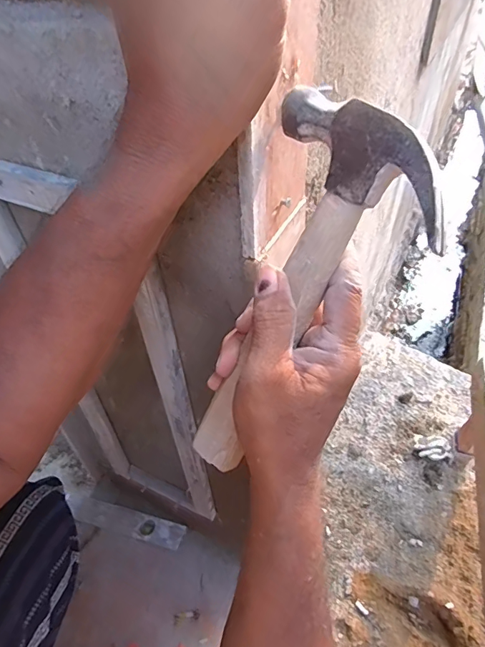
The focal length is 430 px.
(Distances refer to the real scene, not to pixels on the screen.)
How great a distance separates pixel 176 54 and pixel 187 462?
1.611 feet

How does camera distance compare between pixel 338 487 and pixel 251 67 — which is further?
pixel 338 487

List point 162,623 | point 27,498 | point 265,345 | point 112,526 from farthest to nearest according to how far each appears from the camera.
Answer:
point 112,526
point 162,623
point 27,498
point 265,345

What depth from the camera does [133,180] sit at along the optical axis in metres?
0.220

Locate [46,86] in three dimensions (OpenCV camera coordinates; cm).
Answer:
(-13.4, -15.9, 32.7)

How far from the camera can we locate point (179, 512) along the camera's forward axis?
826 mm

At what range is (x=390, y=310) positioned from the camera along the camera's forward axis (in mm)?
2075

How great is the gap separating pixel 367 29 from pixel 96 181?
0.376 metres

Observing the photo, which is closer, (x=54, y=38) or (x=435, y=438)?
(x=54, y=38)

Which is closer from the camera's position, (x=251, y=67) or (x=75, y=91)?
(x=251, y=67)

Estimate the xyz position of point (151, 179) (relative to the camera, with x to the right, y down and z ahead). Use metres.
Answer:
(-0.043, -0.067, 0.220)

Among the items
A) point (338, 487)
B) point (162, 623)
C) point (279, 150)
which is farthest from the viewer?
point (338, 487)

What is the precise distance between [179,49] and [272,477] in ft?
0.716

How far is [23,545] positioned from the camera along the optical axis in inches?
18.66

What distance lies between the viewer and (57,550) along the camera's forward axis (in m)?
0.506

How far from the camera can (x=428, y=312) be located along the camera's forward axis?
2.072 meters

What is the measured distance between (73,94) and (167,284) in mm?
149

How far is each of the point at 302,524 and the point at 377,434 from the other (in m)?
0.826

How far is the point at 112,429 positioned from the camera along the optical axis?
2.131 feet

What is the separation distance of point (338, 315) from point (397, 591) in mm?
722

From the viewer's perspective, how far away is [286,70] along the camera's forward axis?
271 mm

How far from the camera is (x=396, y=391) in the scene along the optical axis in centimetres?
111.6

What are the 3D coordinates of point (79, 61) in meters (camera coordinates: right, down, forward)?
(-0.103, -0.164, 0.304)
